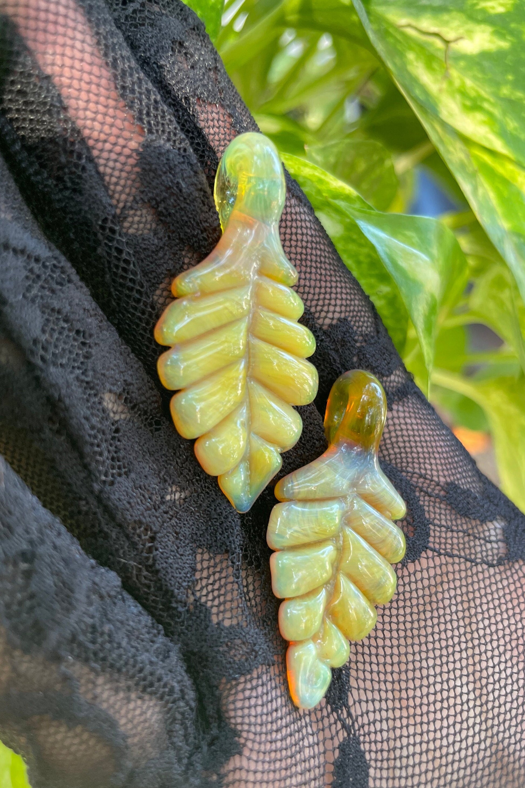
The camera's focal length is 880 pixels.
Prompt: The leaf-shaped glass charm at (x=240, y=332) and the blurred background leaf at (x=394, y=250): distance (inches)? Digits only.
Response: 1.6

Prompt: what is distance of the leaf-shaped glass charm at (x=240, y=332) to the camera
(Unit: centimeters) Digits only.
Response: 13.6

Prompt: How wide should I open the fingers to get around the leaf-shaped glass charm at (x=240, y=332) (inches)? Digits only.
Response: 1.0

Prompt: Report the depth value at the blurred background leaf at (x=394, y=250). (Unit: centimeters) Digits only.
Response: 15.9

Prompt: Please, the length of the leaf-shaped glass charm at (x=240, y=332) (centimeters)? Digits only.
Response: 5.8

